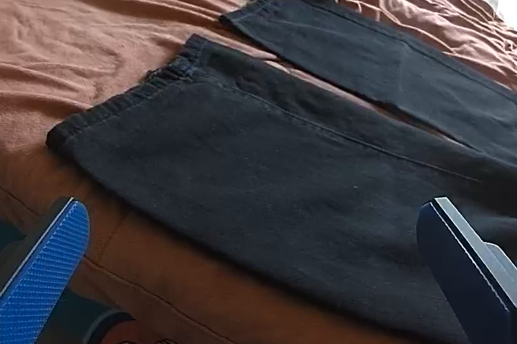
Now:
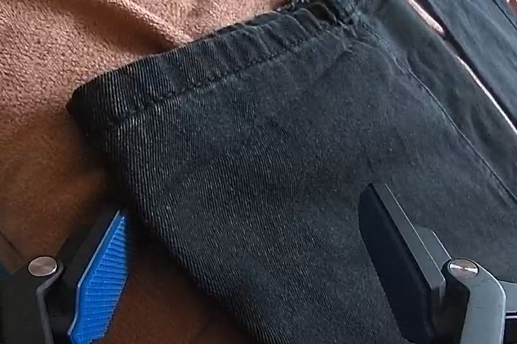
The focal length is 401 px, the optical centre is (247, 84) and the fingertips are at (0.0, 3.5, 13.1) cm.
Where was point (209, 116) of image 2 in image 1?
[104, 132]
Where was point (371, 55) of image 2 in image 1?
[200, 88]
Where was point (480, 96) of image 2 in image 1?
[302, 86]
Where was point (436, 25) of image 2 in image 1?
[266, 54]
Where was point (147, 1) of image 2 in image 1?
[71, 97]
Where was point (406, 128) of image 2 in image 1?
[226, 117]
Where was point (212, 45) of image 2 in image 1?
[101, 106]
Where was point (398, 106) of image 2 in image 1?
[219, 108]
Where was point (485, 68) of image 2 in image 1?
[322, 67]
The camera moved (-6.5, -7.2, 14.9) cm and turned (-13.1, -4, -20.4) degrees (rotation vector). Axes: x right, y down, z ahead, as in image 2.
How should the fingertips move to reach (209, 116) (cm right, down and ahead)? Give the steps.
Match in image 1: (104, 132)
Lens distortion: small
With the camera's turn undone = (104, 132) rotated by (13.1, 4, 20.4) degrees = (141, -6)
Parallax in y = -6 − 116 = -122 px
Pixels from centre = -6 − 84 = -90 px
Depth = (focal length × move down − pixels from centre × move ahead) ÷ parallax = (401 × (-7.2) − (-90) × 14.9) ÷ (-122) = (-2887.2 − (-1341)) ÷ (-122) = -1546.2 ÷ (-122) = 12.7 cm
Right of the camera = (x − centre x) × depth ÷ focal length = (209 − 247) × 12.7 ÷ 401 = -1.2 cm
Down from the camera = (y − centre y) × depth ÷ focal length = (116 − 84) × 12.7 ÷ 401 = 1.0 cm
Offset = (right, down, depth) − fingertips = (-1.2, 1.0, 12.7) − (0.0, 3.5, 13.1) = (-1.2, -2.5, -0.4) cm
Is that point where the fingertips would close? no
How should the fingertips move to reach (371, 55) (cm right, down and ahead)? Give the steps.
Match in image 1: (200, 88)
Lens distortion: small
With the camera's turn undone = (200, 88) rotated by (13.1, 4, 20.4) degrees = (245, -15)
Parallax in x = 245 − 371 = -126 px
Pixels from centre = 245 − 247 = -2 px
Depth = (focal length × move right − pixels from centre × move ahead) ÷ parallax = (401 × (-6.5) − (-2) × 14.9) ÷ (-126) = (-2606.5 − (-29.8)) ÷ (-126) = -2576.7 ÷ (-126) = 20.4 cm
Right of the camera ≈ 6.6 cm
Down from the camera ≈ -1.6 cm
Offset = (right, down, depth) − fingertips = (6.6, -1.6, 20.4) − (0.0, 3.5, 13.1) = (6.6, -5.1, 7.3) cm
Is that point where the fingertips would close? no
